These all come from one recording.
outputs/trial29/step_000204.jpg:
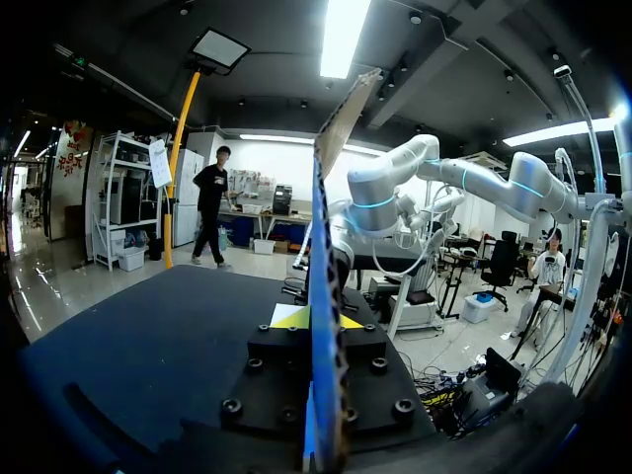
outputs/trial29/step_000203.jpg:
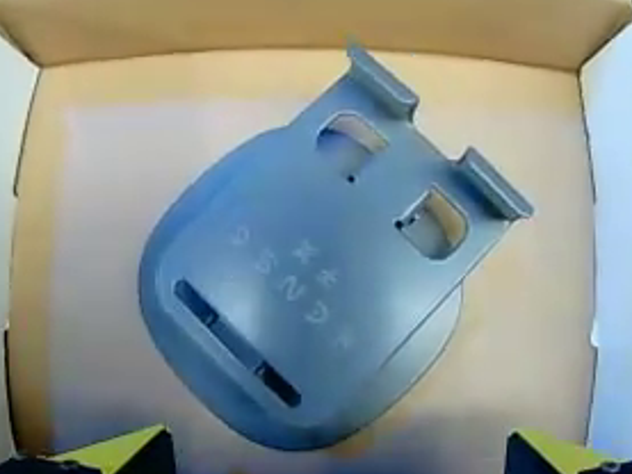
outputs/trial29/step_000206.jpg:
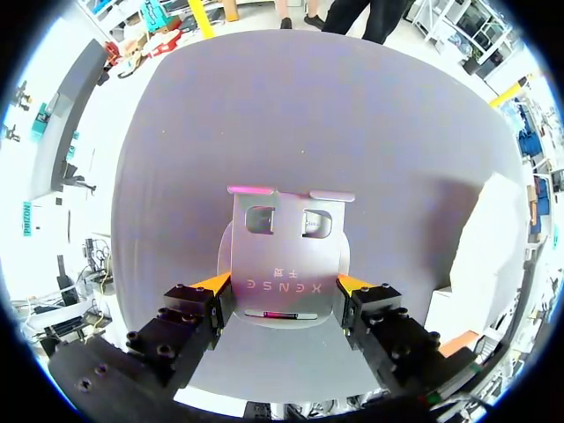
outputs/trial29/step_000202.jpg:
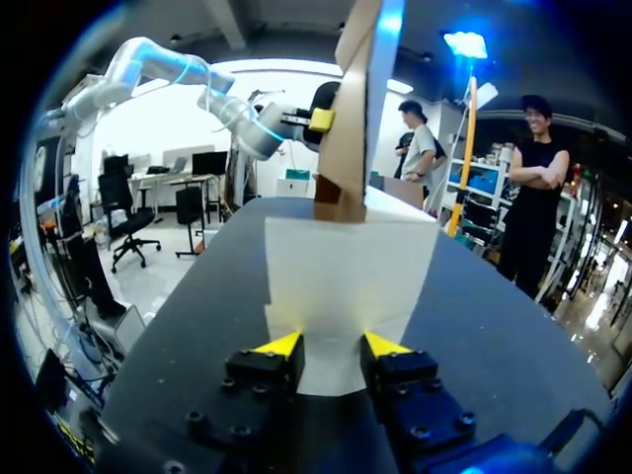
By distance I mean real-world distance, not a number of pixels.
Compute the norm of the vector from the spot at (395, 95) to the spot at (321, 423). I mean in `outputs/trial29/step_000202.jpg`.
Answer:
I'd say 4.02 metres.
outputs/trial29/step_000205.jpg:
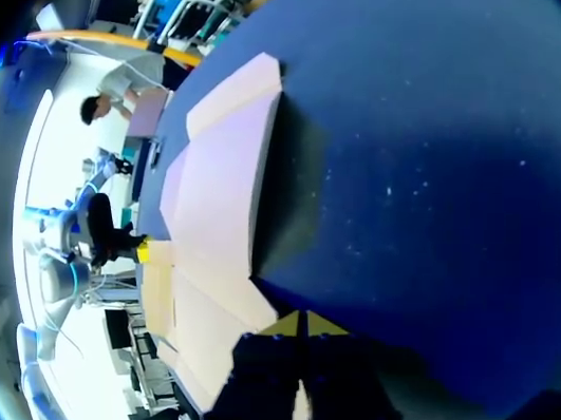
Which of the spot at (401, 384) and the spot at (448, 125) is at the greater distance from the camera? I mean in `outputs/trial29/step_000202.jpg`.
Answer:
The spot at (448, 125), by depth.
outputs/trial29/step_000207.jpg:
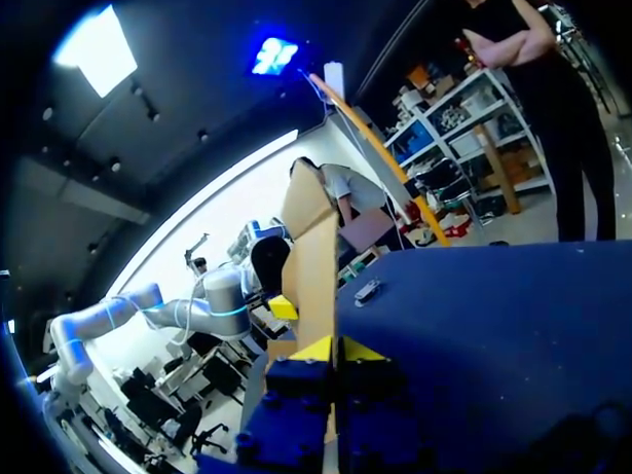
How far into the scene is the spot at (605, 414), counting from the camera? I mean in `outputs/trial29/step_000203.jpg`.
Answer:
0.11 metres.
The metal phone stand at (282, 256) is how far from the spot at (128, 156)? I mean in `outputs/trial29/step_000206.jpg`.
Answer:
The distance is about 0.31 metres.
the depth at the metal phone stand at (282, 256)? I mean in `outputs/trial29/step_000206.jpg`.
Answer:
Somewhere near 0.09 metres.
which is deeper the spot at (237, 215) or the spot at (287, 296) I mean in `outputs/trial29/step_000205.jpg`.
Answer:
I'd go with the spot at (237, 215).
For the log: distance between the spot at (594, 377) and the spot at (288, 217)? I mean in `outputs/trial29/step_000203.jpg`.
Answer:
About 0.10 metres apart.
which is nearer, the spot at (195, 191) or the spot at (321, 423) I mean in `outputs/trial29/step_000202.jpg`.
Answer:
The spot at (321, 423), it seems.
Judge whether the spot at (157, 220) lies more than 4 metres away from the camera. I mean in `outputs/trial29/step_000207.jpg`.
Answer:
No
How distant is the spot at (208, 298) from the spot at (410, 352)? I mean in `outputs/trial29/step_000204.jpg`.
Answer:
Approximately 1.55 metres.
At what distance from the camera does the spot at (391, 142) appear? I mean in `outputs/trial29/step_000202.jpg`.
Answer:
Roughly 3.08 metres.
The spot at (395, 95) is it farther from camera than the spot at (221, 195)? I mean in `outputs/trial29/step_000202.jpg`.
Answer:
Yes
